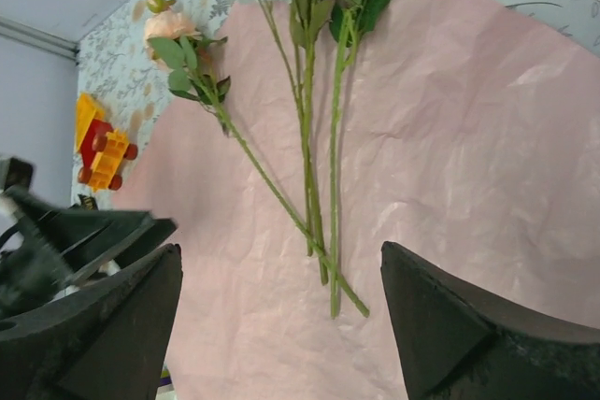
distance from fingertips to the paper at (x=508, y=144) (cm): 21.0
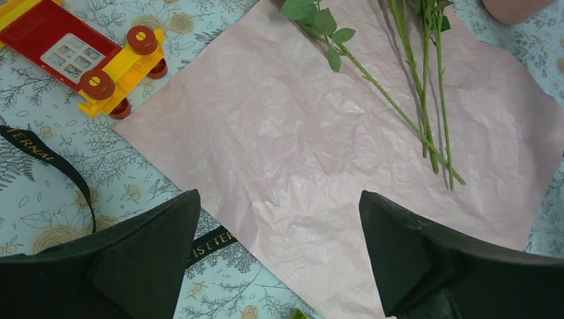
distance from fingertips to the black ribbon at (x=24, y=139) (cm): 29.6
